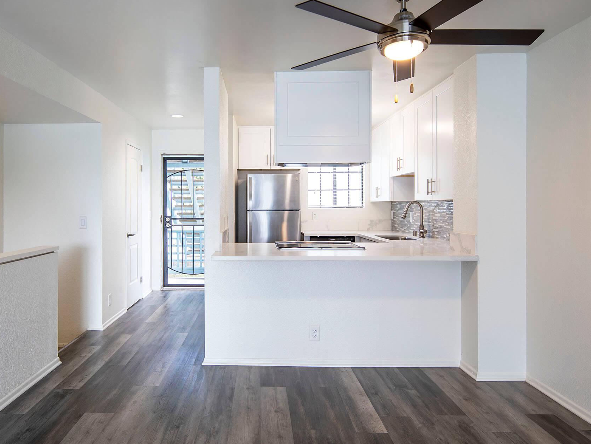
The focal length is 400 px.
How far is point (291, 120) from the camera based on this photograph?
3.26 meters

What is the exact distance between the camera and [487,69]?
2879mm

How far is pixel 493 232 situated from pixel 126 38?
9.02 ft

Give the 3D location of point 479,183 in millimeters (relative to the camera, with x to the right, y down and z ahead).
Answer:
(1252, -271, 2919)

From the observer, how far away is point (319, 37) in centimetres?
245

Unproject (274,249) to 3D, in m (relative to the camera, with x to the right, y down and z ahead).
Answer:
(-0.18, 0.21, 3.23)

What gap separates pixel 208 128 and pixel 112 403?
2.00 m

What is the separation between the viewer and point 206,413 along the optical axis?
2.37 m

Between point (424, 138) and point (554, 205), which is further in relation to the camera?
point (424, 138)

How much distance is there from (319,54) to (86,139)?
236 cm

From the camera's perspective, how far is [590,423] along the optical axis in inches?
96.7

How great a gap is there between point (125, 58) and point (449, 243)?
2.94 meters

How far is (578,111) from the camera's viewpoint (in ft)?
8.22

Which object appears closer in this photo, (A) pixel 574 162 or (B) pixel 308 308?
(A) pixel 574 162

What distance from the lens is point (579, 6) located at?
87.5 inches

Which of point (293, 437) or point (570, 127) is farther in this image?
point (570, 127)

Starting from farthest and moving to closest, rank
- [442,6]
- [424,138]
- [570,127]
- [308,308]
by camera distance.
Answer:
[424,138] > [308,308] > [570,127] > [442,6]

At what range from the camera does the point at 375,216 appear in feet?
18.4

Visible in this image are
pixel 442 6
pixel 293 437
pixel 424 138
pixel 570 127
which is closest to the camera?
pixel 442 6

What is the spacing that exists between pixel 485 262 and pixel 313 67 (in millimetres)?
1853

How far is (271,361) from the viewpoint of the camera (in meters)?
3.12

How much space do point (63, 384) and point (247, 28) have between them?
260 centimetres

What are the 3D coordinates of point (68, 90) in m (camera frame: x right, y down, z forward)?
(-1.80, -1.04, 3.00)
